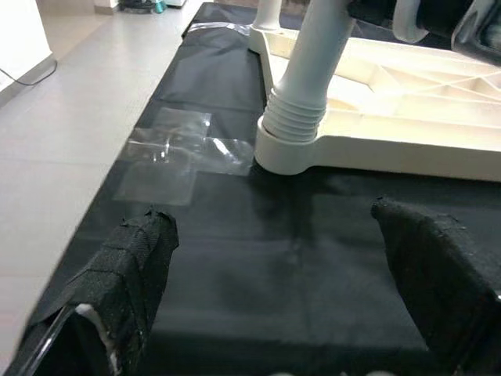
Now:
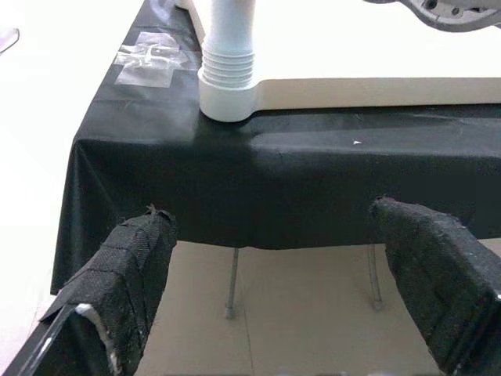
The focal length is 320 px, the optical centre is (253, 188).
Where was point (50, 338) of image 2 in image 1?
on the gripper
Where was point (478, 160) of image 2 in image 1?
out of view
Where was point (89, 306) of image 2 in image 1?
on the gripper
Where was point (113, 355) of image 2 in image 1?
on the gripper
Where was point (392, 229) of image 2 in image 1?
on the gripper
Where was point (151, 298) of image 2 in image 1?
on the gripper
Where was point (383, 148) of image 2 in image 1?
out of view
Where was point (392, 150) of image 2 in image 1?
out of view
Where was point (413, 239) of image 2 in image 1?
on the gripper
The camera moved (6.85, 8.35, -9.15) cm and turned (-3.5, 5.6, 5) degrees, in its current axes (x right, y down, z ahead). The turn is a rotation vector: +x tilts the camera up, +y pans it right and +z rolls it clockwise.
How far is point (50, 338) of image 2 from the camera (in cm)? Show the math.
Same point in image 1: it moves with the camera, so can't triangulate
Estimated depth ≈ 5.5 cm
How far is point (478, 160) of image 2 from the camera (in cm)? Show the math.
Same point in image 1: out of view, so can't triangulate
Estimated depth ≈ 29.1 cm
